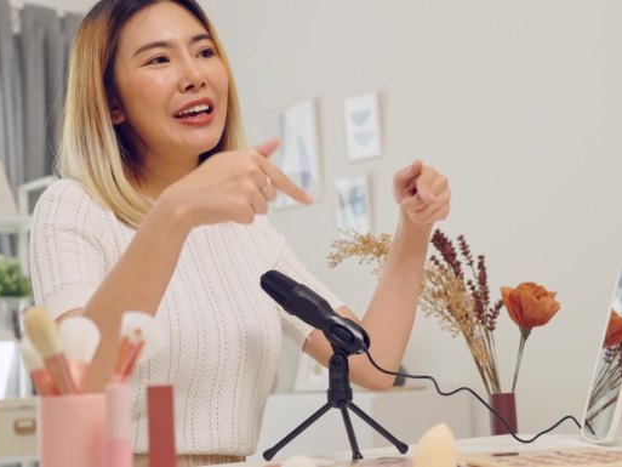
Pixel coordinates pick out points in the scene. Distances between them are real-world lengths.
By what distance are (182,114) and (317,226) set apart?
2178 mm

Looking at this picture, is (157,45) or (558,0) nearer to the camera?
(157,45)

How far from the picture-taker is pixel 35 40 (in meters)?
4.15

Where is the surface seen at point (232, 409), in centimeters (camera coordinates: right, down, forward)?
(-12, 26, 148)

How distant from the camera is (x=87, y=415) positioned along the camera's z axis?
0.79 m

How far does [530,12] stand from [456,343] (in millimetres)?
1023

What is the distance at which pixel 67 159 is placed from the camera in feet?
4.99

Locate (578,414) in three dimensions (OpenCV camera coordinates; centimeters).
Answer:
(75, 51, 285)

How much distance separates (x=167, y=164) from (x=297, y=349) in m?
2.14

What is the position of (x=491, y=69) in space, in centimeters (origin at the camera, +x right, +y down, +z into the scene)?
(54, -49, 306)

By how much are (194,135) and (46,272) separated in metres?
0.32

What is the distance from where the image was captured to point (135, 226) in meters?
1.48

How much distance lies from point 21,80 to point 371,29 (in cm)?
154

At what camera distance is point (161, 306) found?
144cm

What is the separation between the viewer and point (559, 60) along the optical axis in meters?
2.89

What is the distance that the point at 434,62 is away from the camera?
3236 millimetres

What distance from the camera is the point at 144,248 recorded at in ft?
3.33

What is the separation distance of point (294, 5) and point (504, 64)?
1074mm

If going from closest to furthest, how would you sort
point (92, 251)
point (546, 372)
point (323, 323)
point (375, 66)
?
point (323, 323) < point (92, 251) < point (546, 372) < point (375, 66)

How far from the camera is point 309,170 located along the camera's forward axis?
3669 millimetres

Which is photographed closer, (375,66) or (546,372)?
(546,372)

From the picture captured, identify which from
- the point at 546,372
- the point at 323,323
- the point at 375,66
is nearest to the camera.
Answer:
the point at 323,323

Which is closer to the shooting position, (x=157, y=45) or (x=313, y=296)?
(x=313, y=296)
